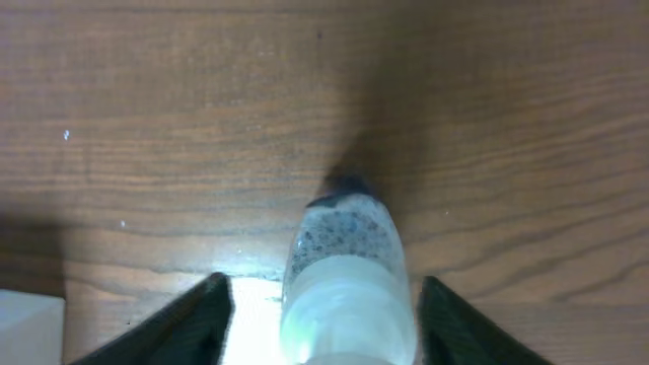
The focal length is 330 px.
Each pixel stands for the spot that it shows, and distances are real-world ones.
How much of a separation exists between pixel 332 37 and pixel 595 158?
18.3 cm

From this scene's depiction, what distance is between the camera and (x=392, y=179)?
21.4 centimetres

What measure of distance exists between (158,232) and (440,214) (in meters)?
0.191

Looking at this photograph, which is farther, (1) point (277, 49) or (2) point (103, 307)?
(2) point (103, 307)

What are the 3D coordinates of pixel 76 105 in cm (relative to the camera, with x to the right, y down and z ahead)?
(-16.7, -5.1, 22.2)

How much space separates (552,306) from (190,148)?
26.2 centimetres

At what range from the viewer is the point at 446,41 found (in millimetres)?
205

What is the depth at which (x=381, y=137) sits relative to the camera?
0.697ft

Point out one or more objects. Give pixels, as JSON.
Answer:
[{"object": "small clear bottle", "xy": [346, 274]}]

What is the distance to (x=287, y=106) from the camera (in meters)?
0.214

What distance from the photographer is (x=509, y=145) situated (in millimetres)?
208

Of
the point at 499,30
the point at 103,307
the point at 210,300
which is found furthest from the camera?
the point at 103,307

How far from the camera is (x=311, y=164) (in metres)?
0.216

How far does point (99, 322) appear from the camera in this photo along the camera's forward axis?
23.4 cm

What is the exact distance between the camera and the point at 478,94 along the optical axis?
0.207 m

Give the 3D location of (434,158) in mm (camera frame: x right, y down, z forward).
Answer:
(73, -14, 211)

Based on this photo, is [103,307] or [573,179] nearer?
[573,179]

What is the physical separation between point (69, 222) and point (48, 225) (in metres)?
0.016
